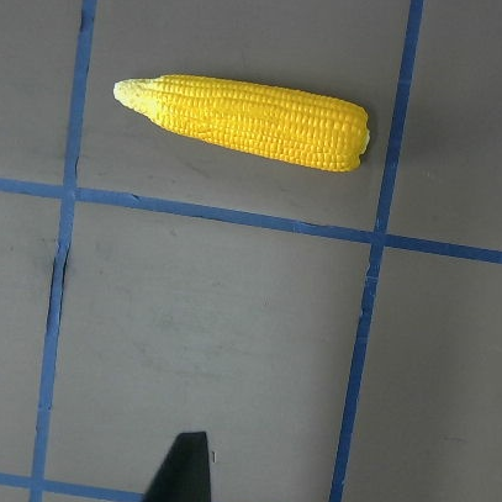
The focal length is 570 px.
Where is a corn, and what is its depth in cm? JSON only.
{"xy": [251, 123], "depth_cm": 38.9}
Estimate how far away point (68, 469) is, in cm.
45.6
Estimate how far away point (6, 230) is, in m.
0.44
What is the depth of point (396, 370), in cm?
45.3
